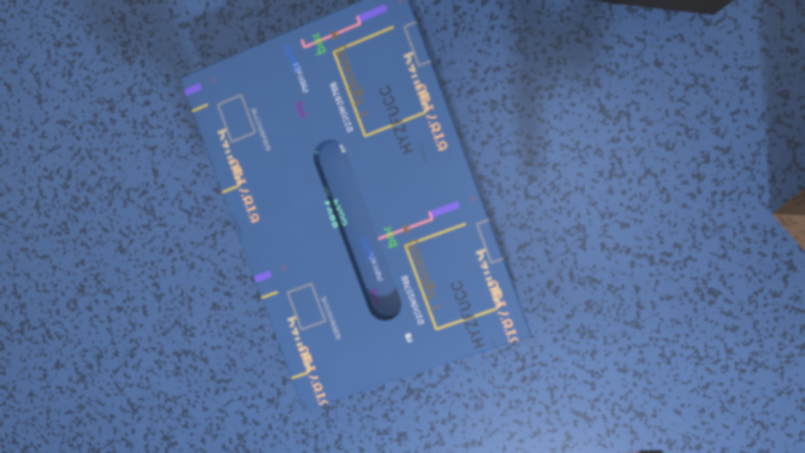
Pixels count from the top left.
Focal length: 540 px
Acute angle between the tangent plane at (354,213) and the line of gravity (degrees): 90
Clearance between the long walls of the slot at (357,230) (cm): 1.2
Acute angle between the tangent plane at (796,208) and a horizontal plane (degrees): 90
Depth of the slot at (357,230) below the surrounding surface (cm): 0.8
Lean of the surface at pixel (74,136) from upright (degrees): 90
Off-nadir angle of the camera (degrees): 7
